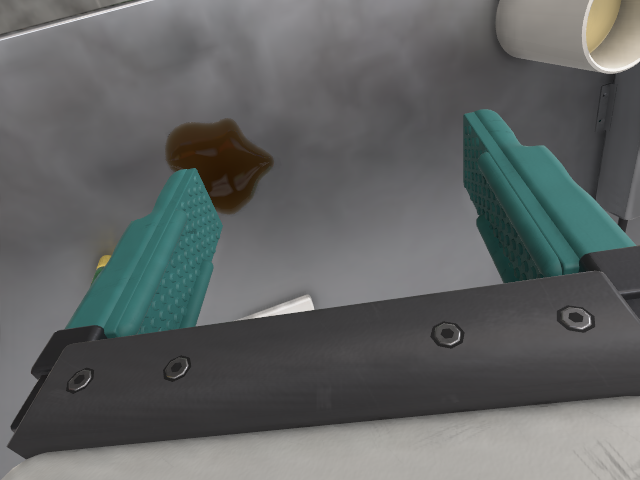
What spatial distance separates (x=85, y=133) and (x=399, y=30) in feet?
1.056

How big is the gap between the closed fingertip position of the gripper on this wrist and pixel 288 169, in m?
0.308

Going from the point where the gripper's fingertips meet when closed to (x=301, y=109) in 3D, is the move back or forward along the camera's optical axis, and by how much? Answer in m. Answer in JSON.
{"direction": "forward", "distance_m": 0.274}

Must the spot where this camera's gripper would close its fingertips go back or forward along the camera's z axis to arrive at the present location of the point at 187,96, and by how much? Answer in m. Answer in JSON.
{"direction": "forward", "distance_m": 0.238}

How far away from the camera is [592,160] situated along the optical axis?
567mm

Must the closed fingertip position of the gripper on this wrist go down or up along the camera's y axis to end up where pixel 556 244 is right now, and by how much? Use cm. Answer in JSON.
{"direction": "down", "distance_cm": 2.5}

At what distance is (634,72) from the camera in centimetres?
47.9

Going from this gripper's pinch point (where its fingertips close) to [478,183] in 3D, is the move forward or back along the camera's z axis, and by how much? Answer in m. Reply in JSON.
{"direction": "back", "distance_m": 0.021}

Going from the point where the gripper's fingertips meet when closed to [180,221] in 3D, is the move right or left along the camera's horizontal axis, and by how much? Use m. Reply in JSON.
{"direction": "left", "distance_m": 0.047}

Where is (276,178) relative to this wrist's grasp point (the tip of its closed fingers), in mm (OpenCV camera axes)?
(-52, -44, 302)

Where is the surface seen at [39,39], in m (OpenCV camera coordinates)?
(-0.233, -0.167, 0.339)

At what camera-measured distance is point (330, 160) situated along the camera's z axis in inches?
18.16

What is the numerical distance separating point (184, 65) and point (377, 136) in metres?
0.213

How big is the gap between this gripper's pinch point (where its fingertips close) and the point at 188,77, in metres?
0.293

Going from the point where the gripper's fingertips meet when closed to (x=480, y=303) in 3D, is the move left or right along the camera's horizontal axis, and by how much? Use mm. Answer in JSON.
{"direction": "right", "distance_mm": 21}

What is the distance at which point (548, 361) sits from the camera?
0.054 metres

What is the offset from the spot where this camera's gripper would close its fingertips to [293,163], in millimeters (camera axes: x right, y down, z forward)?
(-33, -60, 299)

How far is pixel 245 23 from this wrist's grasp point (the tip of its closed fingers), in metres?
0.292

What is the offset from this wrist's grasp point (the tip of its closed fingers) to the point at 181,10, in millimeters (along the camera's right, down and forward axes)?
(-125, -176, 205)

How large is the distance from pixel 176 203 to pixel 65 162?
329 mm
